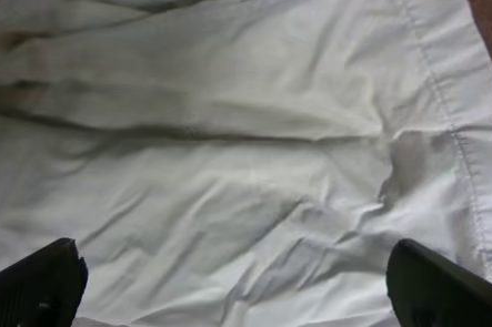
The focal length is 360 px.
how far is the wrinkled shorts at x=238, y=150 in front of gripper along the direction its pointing Approximately 139 millimetres.
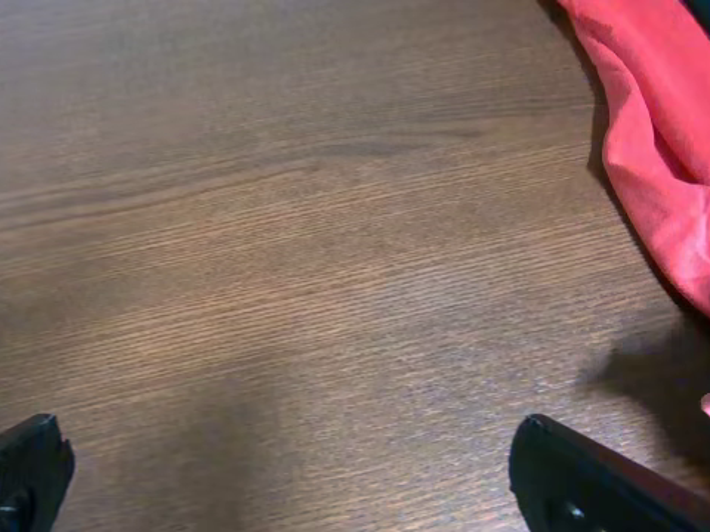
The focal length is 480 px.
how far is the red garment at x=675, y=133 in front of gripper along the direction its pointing Approximately 184 millimetres.
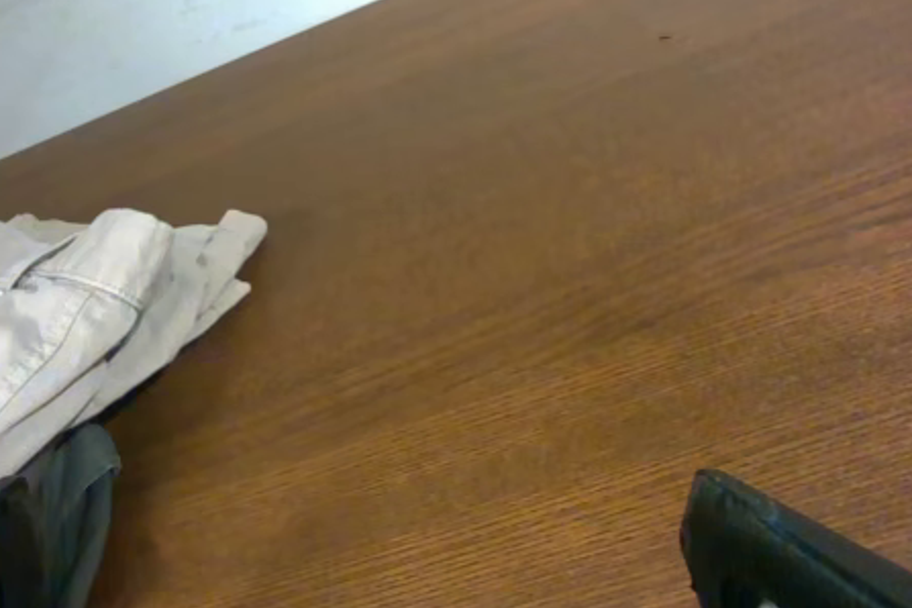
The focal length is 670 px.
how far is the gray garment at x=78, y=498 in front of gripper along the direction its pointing Approximately 127 millimetres.
